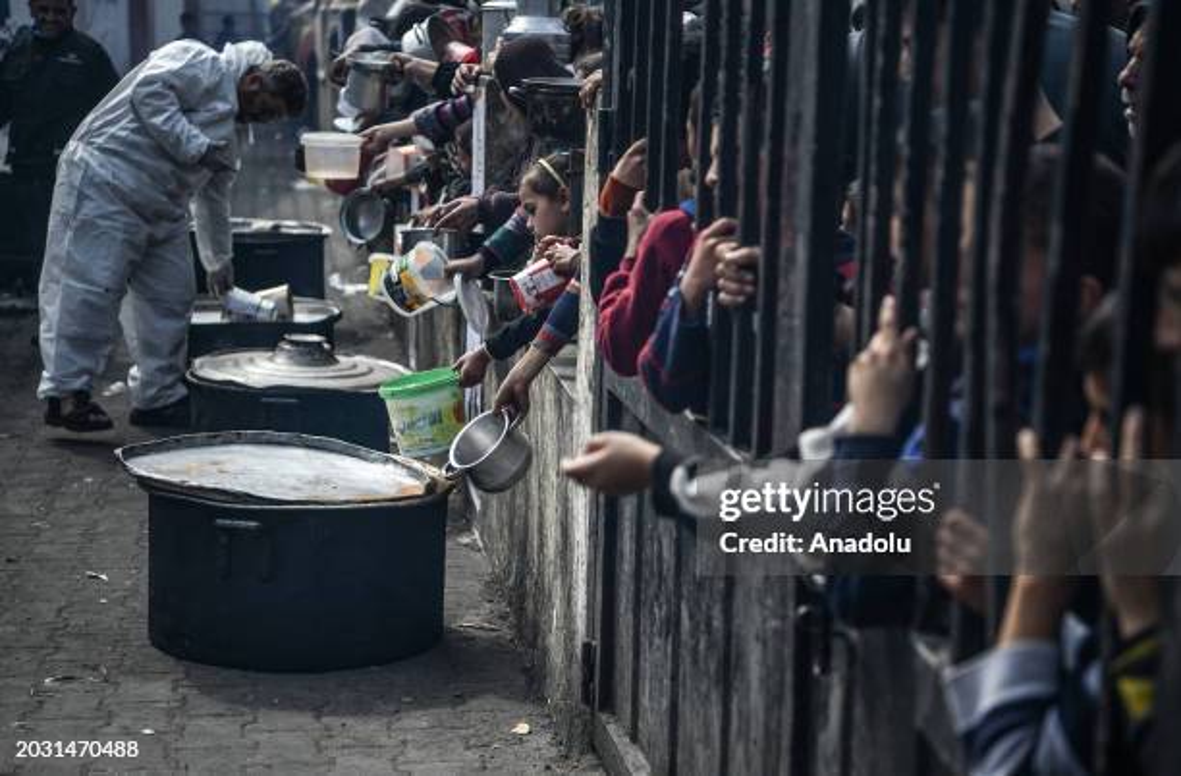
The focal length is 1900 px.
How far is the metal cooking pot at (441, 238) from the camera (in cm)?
772.7
